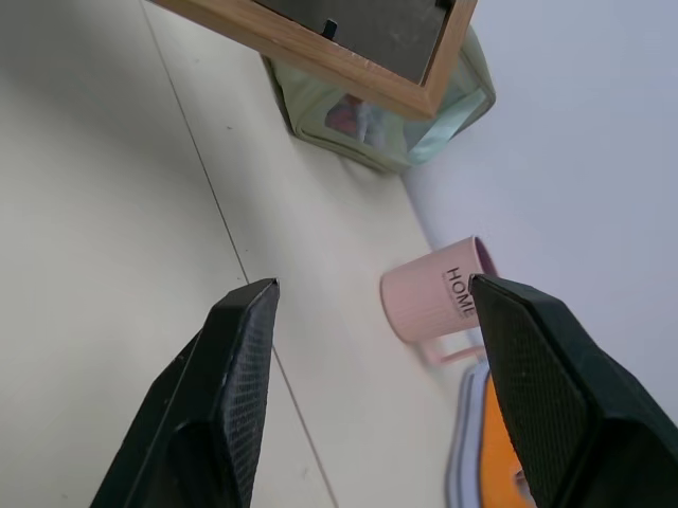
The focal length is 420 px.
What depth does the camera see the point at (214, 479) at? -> About 6.3 cm.
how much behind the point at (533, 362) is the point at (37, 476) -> 5.3 cm more distance.
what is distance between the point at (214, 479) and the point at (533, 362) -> ~5.6 cm
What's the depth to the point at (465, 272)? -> Estimated at 33.6 cm.
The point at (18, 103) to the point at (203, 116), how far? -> That's roughly 11.5 cm.
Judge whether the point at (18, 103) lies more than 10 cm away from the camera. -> Yes.
